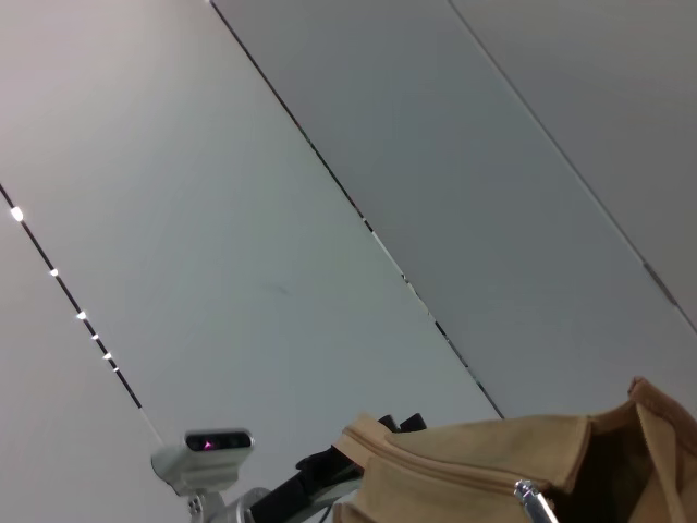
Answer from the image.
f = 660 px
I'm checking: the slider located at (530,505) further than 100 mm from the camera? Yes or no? yes
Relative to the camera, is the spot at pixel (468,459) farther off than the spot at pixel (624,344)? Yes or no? no
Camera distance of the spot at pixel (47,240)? 875 mm
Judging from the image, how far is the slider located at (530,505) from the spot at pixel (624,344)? 425 mm
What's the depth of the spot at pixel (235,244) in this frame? 934 mm
